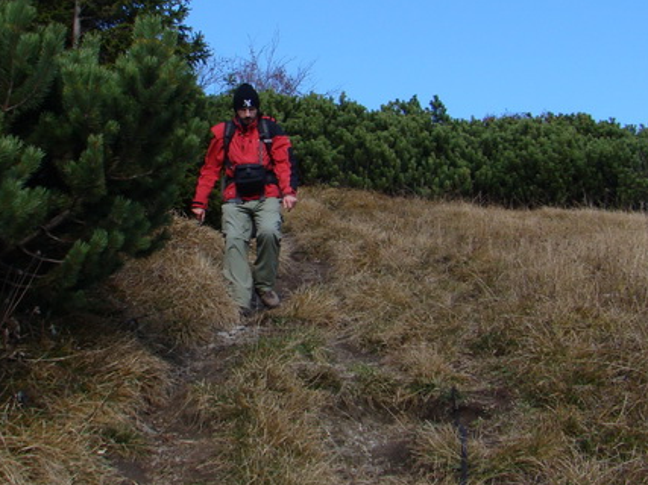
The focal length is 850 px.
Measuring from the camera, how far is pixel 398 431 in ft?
17.0

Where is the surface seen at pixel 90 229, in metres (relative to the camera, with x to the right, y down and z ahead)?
(-1.38, -0.08, 4.93)

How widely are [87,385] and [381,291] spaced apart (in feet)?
10.9

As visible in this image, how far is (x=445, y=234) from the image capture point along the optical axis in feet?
32.4

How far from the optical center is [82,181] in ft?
15.5

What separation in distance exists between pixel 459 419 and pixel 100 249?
2.34 metres

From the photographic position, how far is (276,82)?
73.7 ft

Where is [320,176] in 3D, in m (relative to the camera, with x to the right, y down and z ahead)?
(-0.06, -1.01, 13.05)

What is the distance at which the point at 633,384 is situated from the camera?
5.06 m

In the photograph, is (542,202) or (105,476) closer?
(105,476)

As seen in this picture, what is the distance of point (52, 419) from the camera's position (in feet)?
15.0

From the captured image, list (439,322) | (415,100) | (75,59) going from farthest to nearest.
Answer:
(415,100)
(439,322)
(75,59)

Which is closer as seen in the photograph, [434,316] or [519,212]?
[434,316]

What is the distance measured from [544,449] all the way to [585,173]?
31.5 feet

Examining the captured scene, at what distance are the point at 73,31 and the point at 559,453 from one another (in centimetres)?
984

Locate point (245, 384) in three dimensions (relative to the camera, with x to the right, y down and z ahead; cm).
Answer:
(-51, 90, 545)

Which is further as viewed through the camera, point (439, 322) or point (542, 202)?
point (542, 202)

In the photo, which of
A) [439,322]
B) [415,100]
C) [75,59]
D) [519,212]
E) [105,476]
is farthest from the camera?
[415,100]

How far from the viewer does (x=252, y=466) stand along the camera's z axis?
14.4ft

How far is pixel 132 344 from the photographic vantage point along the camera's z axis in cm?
583

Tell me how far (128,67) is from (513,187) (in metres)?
9.21

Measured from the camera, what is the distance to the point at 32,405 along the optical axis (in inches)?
182

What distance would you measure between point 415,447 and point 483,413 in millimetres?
672
